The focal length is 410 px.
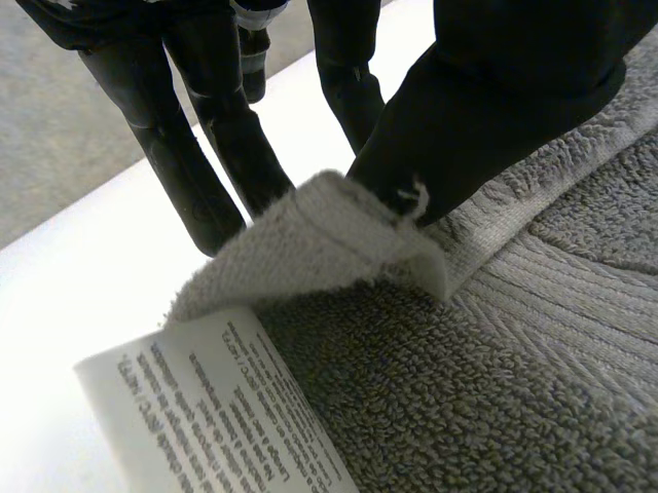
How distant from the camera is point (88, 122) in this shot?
49.2cm

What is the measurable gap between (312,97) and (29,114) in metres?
0.33

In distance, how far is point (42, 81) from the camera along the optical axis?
456mm

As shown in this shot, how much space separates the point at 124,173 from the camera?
0.52m

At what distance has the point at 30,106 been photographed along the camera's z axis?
0.46 metres

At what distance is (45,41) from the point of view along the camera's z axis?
0.45 m

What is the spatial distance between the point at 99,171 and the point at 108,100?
0.09 metres

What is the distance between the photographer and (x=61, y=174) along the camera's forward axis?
49.4cm

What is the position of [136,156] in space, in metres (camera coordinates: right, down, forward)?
(-0.256, -0.124, 0.531)

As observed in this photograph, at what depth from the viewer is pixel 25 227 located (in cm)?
49.0

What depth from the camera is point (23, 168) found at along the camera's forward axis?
473mm

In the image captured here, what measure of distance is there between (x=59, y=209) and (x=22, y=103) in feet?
0.41

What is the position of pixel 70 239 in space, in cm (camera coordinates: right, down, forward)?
(-25.8, -1.0, 39.8)

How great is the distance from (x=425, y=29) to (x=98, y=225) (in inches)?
16.12

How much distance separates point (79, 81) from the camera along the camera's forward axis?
0.47 metres

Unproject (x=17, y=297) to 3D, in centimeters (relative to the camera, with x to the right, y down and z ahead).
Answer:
(-26.5, 4.0, 34.0)

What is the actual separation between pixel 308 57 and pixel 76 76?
30.4 cm
